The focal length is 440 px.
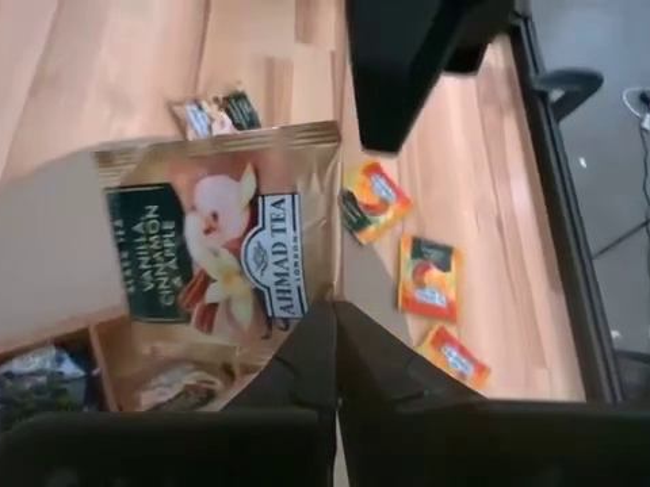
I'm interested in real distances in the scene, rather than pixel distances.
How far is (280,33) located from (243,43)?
48 millimetres

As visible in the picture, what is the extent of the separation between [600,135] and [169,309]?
92.62 inches

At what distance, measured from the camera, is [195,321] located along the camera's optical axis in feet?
0.41

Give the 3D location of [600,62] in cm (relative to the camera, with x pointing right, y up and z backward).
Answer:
(135.5, 89.3, -227.3)

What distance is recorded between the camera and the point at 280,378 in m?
0.07

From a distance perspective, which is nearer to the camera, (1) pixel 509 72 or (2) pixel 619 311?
(1) pixel 509 72

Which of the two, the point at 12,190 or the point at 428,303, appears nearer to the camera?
the point at 12,190

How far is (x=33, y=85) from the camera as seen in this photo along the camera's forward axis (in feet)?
1.17

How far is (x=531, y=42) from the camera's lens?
22.94 inches

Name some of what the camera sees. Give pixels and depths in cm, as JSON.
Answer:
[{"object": "pale beige square tea sachet", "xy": [221, 222], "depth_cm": 12.3}]

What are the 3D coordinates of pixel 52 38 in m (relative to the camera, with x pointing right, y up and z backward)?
(-0.249, 0.187, -0.379)

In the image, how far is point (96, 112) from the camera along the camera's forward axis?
1.202 ft

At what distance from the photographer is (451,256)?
43.3 centimetres

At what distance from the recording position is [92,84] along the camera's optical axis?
0.38m

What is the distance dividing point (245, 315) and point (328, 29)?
0.46 meters

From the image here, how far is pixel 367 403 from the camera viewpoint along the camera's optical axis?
0.07 metres

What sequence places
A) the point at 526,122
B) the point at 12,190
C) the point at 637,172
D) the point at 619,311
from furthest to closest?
the point at 637,172
the point at 619,311
the point at 526,122
the point at 12,190

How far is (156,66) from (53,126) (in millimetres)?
111
